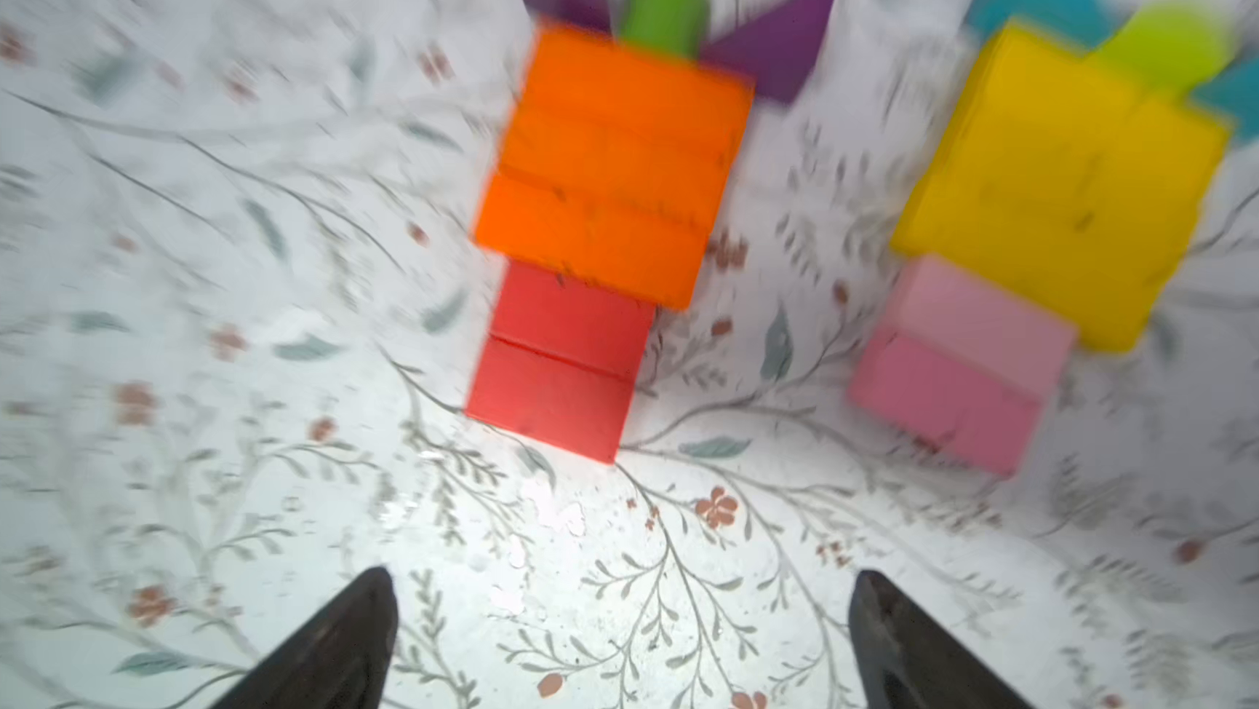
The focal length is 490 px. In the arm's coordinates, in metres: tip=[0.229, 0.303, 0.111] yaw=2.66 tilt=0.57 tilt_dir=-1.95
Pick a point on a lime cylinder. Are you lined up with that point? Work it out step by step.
Lime cylinder: pixel (1169, 43)
Spot straight below the gripper: (644, 486)
Error right in the image ≈ 0.185 m
Error up in the image ≈ 0.150 m
Image right, in the arm's axes = (cos(yaw), sin(yaw)) = (cos(2.66), sin(2.66)) = (-0.886, 0.463)
Image up, in the arm's axes = (-sin(yaw), cos(yaw)) = (-0.463, -0.886)
Move = error right × image right + error up × image up = 0.185 × (-0.886, 0.463) + 0.150 × (-0.463, -0.886) = (-0.233, -0.047) m
New position = tip + move = (0.229, 0.303) + (-0.233, -0.047) = (-0.004, 0.256) m
Length of the move = √((-0.233)² + (-0.047)²) = 0.238 m
Lined up (within 0.02 m)? 0.238 ≥ 0.02, so no
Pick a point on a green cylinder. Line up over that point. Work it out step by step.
Green cylinder: pixel (666, 8)
Spot straight below the gripper: (644, 486)
Error right in the image ≈ 0.009 m
Error up in the image ≈ 0.175 m
Image right, in the arm's axes = (cos(yaw), sin(yaw)) = (cos(2.66), sin(2.66)) = (-0.886, 0.463)
Image up, in the arm's axes = (-sin(yaw), cos(yaw)) = (-0.463, -0.886)
Move = error right × image right + error up × image up = 0.009 × (-0.886, 0.463) + 0.175 × (-0.463, -0.886) = (-0.089, -0.151) m
New position = tip + move = (0.229, 0.303) + (-0.089, -0.151) = (0.140, 0.152) m
Length of the move = √((-0.089)² + (-0.151)²) = 0.175 m
Already lined up (within 0.02 m)? 0.175 ≥ 0.02, so no
